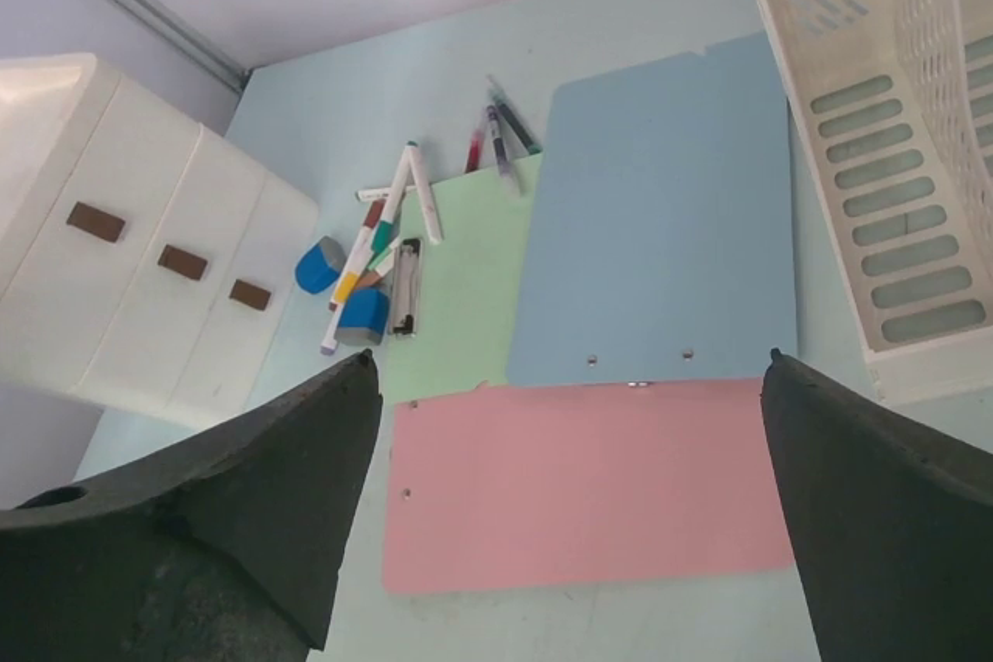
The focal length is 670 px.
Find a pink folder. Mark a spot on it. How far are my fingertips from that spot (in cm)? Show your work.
Where the fingertips would meet: at (569, 366), depth ≈ 14.9 cm
Pink folder: at (596, 482), depth ≈ 46.6 cm
Ahead = object depth - fingertip depth = 46.6 - 14.9 = 31.7 cm
Right of the fingertips ≈ 1.6 cm
Down from the fingertips ≈ 11.7 cm
Total distance = √(ahead² + right² + down²) = √(31.7² + 1.6² + 11.7²) = 33.8 cm
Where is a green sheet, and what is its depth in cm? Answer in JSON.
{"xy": [441, 360], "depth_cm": 57.8}
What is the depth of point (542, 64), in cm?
67.8
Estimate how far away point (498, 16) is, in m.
0.74
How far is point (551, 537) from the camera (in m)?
0.46
